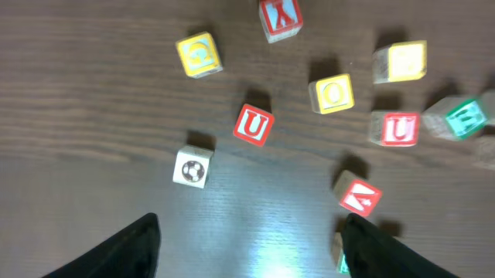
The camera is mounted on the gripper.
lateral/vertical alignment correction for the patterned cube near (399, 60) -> right by 13.0 centimeters, then up by 3.9 centimeters
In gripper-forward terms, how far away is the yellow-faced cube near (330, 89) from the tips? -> 14.7 centimeters
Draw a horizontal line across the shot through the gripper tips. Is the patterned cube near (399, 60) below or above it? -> above
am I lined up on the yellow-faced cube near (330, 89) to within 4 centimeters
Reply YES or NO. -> NO
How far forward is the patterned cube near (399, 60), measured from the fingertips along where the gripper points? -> 15.2 centimeters
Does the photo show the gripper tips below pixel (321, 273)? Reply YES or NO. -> NO
